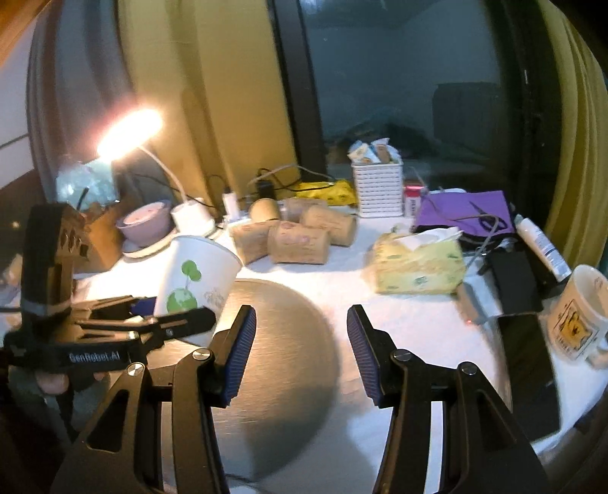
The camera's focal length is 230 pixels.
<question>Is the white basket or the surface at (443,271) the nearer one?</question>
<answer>The surface at (443,271)</answer>
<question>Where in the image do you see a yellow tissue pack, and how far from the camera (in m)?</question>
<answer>(418,262), 0.26 m</answer>
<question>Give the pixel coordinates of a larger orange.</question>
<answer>I can't spot any larger orange.</answer>
